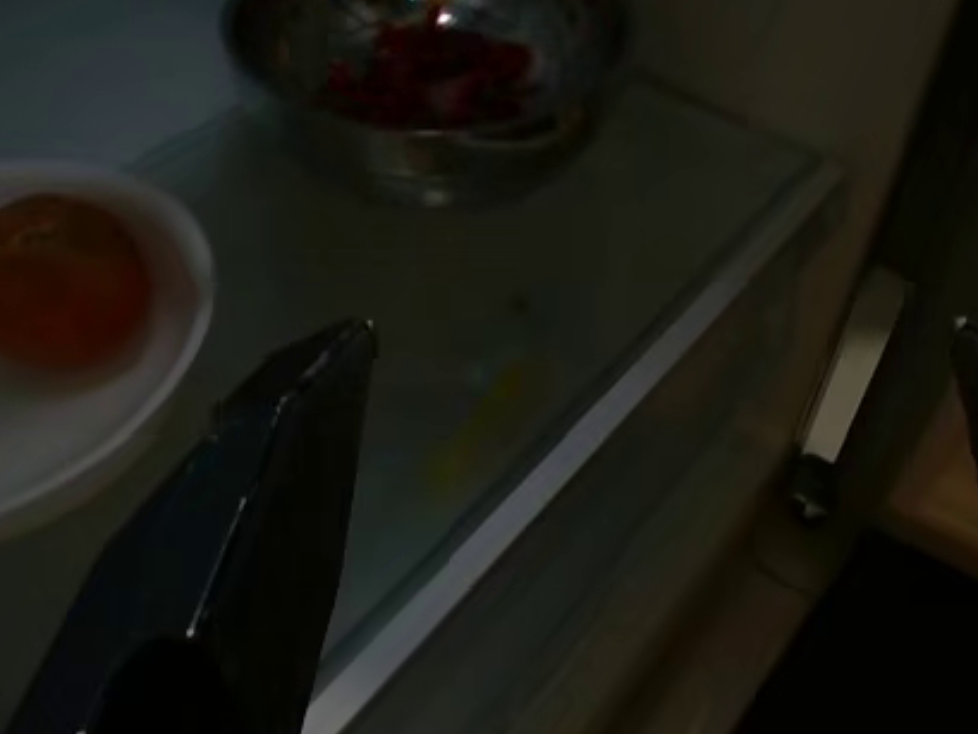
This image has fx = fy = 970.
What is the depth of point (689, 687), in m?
0.590
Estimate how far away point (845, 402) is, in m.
0.608
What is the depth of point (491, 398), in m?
0.382
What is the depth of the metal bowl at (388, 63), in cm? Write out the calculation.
Actual size ~ 16.3 cm
Opposite edges: (235, 63), (618, 63)
Apparent size = 618 - 235 = 383 px
Depth = focal length * actual size / apparent size = 970 * 16.3 / 383 = 41.3 cm
